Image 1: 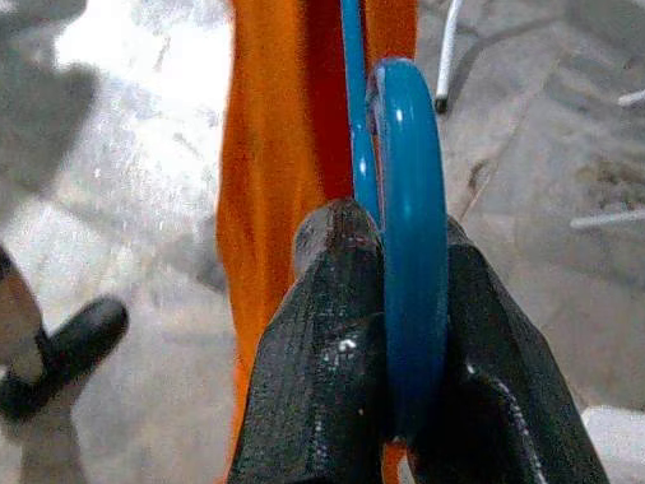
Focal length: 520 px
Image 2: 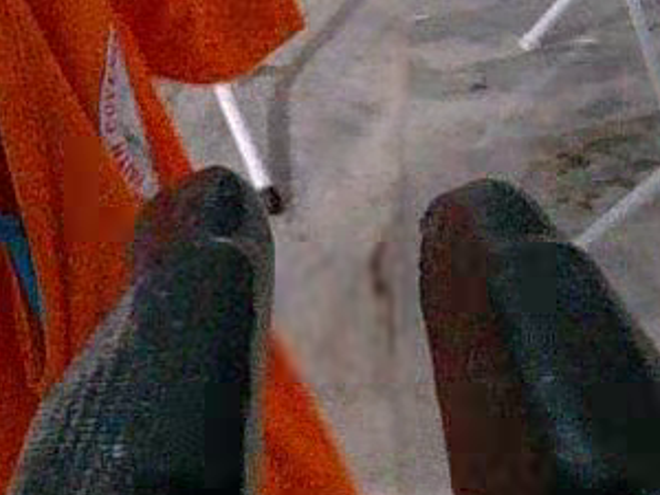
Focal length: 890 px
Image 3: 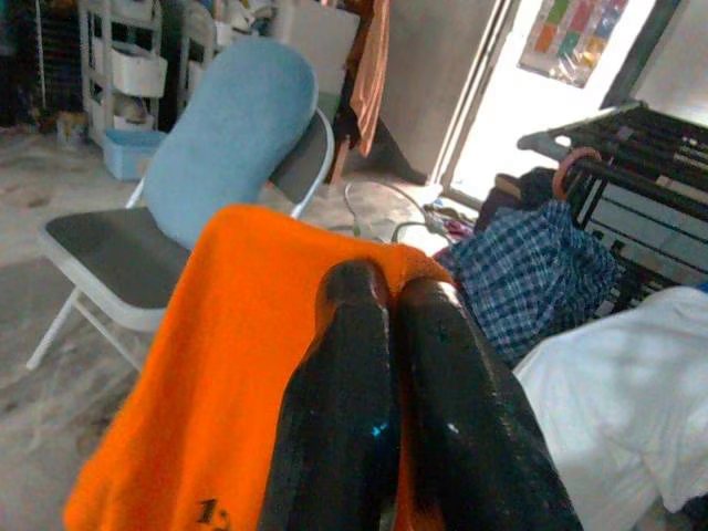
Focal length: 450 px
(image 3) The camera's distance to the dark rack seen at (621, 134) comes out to 28.4 in.
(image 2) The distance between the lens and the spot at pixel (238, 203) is 3.7 in.
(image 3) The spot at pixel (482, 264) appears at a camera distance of 24.1 in.
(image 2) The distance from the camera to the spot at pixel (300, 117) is 47.1 in.
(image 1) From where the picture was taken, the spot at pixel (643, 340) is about 34.8 in away.
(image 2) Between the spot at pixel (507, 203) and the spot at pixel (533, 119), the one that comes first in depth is the spot at pixel (507, 203).
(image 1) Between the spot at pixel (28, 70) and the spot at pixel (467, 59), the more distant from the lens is the spot at pixel (467, 59).
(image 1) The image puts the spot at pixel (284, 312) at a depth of 2.7 in.
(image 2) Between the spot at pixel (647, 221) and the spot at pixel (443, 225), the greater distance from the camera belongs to the spot at pixel (647, 221).
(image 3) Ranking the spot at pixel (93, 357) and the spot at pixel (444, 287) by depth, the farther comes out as the spot at pixel (93, 357).
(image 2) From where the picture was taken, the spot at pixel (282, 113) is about 47.4 in away.
